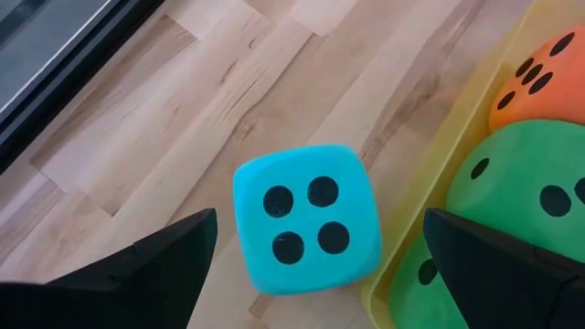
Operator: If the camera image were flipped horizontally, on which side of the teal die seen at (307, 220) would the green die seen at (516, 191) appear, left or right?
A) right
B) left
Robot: B)
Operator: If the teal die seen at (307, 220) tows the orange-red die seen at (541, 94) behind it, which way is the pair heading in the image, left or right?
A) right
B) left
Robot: B)
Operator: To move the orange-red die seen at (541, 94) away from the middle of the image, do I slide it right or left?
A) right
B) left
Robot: A)
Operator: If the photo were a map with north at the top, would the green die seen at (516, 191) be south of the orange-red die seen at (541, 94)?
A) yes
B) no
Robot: A)
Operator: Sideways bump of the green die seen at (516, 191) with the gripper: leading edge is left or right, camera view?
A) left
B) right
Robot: B)
